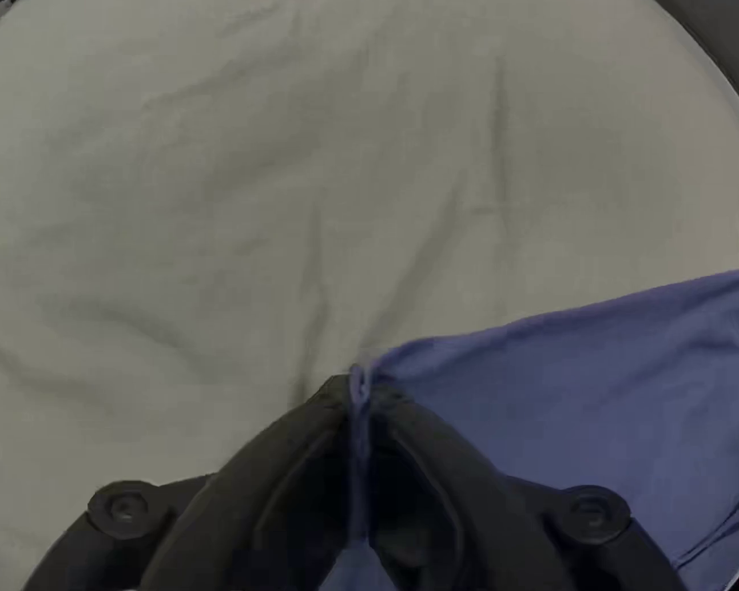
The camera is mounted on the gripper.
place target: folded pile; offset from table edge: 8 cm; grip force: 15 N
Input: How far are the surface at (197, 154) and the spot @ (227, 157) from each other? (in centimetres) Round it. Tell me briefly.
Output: Best guess: 2 cm.
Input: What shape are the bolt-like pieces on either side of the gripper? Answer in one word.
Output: Round
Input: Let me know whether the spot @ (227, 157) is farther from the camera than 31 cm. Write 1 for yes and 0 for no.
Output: 0
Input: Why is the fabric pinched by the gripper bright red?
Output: It's not red, it's blue-purple.
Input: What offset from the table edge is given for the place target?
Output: 8 cm
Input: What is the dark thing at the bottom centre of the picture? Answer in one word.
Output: Gripper
